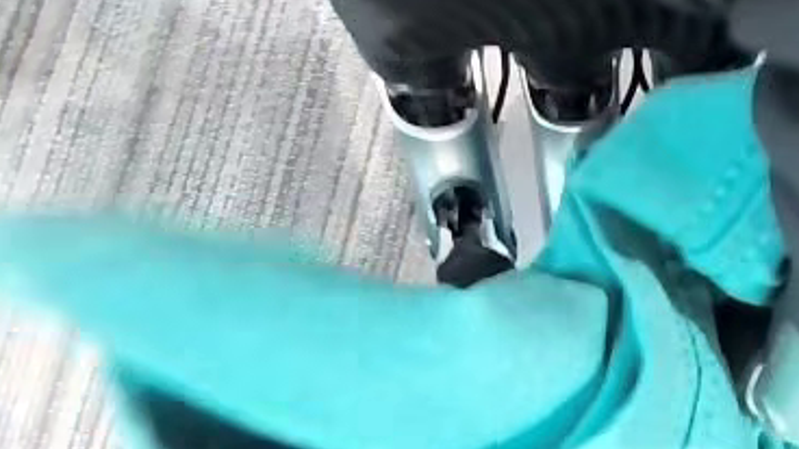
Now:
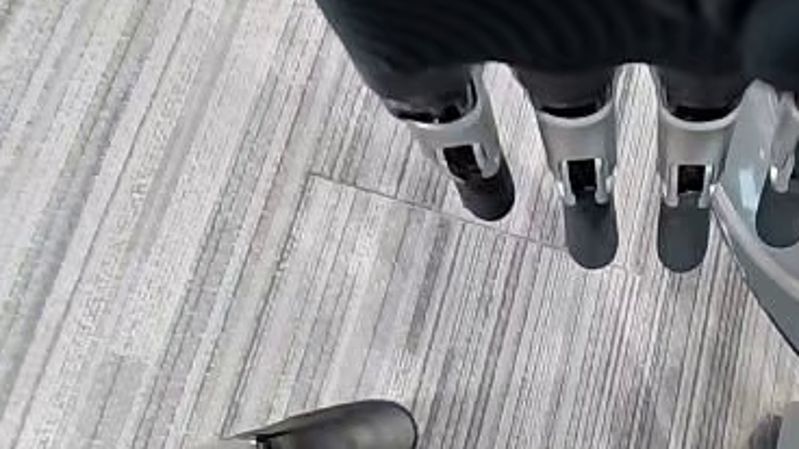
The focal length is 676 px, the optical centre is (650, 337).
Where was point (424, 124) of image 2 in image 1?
on the gripper
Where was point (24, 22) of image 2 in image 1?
out of view
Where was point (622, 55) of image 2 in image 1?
on the gripper
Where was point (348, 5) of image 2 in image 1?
on the gripper
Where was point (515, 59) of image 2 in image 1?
on the gripper
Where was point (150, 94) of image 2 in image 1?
out of view
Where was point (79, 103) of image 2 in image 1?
out of view
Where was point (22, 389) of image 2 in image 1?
out of view
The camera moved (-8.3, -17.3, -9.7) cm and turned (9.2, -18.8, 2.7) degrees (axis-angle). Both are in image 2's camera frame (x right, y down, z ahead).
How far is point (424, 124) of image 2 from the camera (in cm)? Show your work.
Match in image 1: it moves with the camera, so can't triangulate
Depth by eye ≈ 12.4 cm
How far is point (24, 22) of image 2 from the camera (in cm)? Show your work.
Match in image 1: out of view, so can't triangulate
Depth by eye ≈ 49.4 cm
